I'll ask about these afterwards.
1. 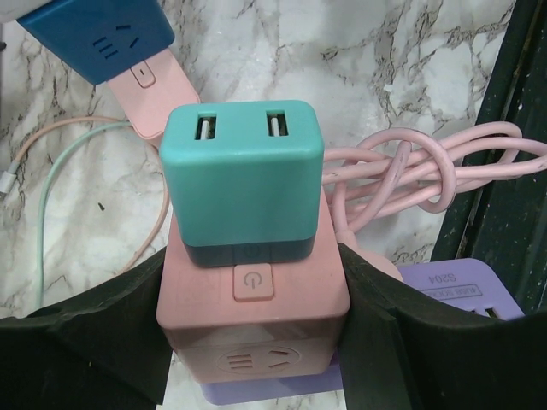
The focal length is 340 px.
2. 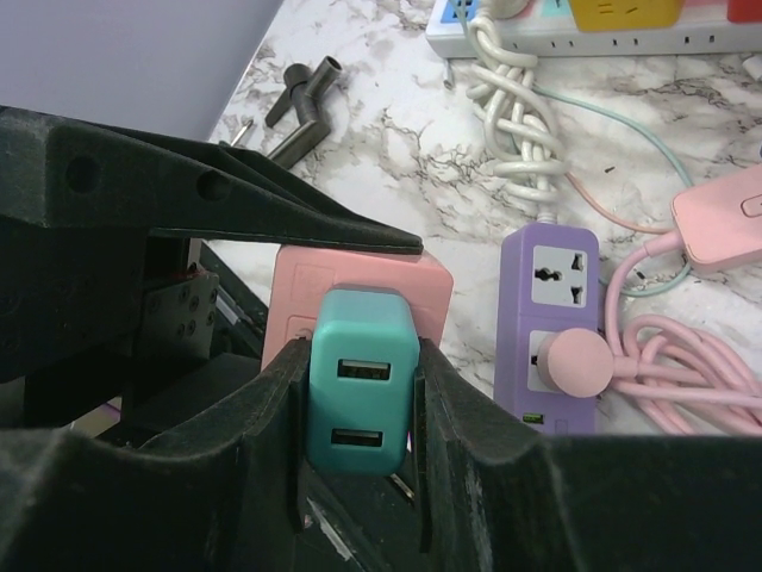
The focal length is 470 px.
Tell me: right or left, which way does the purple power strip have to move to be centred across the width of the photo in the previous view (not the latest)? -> Left
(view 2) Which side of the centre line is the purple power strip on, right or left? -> Right
